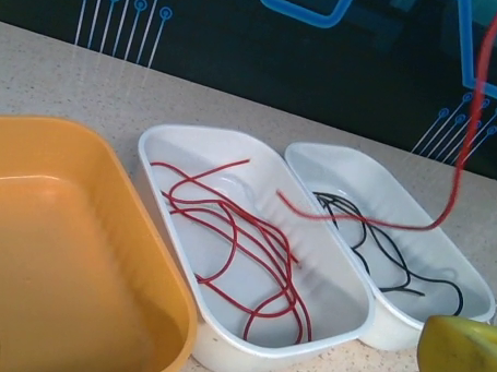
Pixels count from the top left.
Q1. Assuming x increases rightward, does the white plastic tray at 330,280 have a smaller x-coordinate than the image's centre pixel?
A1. no

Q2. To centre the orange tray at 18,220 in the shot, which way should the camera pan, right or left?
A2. left

